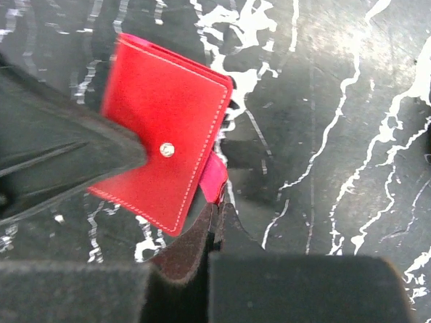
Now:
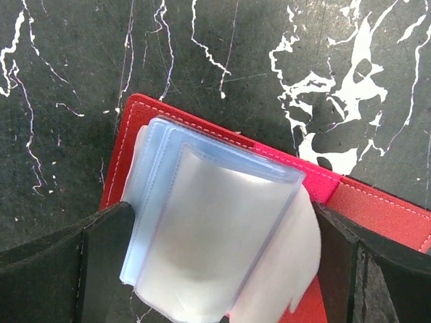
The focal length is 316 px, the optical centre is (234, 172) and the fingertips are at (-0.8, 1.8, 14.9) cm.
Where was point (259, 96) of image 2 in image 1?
[184, 24]
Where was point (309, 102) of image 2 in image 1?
[220, 30]
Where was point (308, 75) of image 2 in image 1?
[217, 8]
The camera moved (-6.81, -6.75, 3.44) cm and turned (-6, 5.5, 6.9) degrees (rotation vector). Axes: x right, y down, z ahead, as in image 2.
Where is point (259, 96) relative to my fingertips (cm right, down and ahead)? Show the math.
In image 1: (184, 24)
Lens distortion: small
Corrected for the turn = (184, 24) rotated by (6, -5.5, -6.9) degrees = (127, -13)
Parallax in x = 127 - 259 = -132 px
Pixels from centre = 127 - 234 = -107 px
Depth = (focal length × move right - pixels from centre × move ahead) / parallax = (316 × (-6.81) - (-107) × 3.44) / (-132) = (-2151.96 - (-368.08)) / (-132) = -1783.88 / (-132) = 13.5 cm
Right of the camera = (x - centre x) × depth / focal length = (259 - 234) × 13.5 / 316 = 1.1 cm
Down from the camera = (y - centre y) × depth / focal length = (96 - 172) × 13.5 / 316 = -3.2 cm
Offset = (right, down, depth) - fingertips = (1.1, -3.2, 13.5) - (-0.8, 1.8, 14.9) = (1.9, -5.0, -1.4) cm
If I closed now, would that point be between the fingertips? no
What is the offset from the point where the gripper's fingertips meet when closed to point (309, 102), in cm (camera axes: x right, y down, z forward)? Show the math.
In image 1: (220, 30)
Lens distortion: small
Corrected for the turn = (220, 30) rotated by (6, -5.5, -6.9) degrees = (168, -9)
Parallax in x = 168 - 309 = -141 px
Pixels from centre = 168 - 234 = -66 px
Depth = (focal length × move right - pixels from centre × move ahead) / parallax = (316 × (-6.81) - (-66) × 3.44) / (-141) = (-2151.96 - (-227.04)) / (-141) = -1924.92 / (-141) = 13.7 cm
Right of the camera = (x - centre x) × depth / focal length = (309 - 234) × 13.7 / 316 = 3.3 cm
Down from the camera = (y - centre y) × depth / focal length = (102 - 172) × 13.7 / 316 = -3.0 cm
Offset = (right, down, depth) - fingertips = (3.3, -3.0, 13.7) - (-0.8, 1.8, 14.9) = (4.1, -4.8, -1.2) cm
If I closed now, would that point be between the fingertips? no
